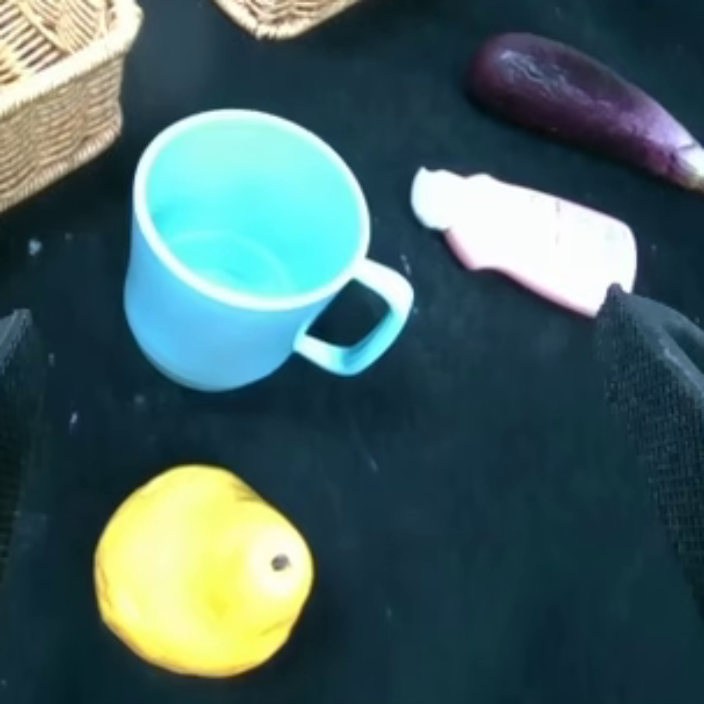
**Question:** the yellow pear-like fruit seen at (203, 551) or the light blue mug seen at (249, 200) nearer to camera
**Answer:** The yellow pear-like fruit

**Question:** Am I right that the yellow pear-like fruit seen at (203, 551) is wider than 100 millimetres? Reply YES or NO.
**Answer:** NO

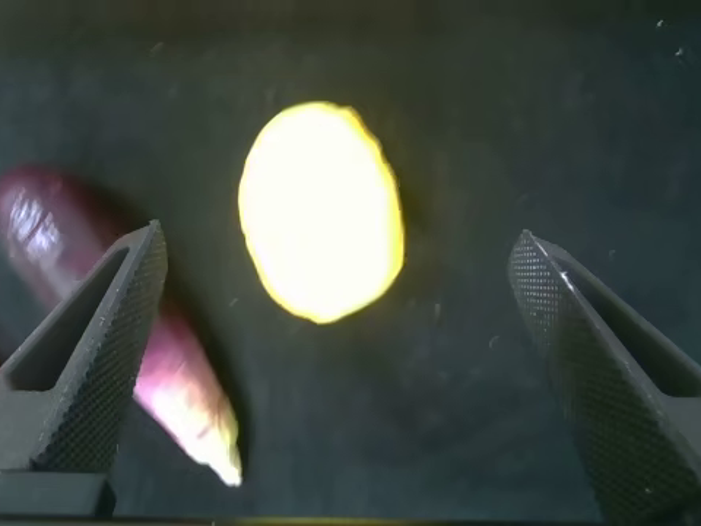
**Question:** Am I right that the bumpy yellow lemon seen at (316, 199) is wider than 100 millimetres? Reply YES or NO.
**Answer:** NO

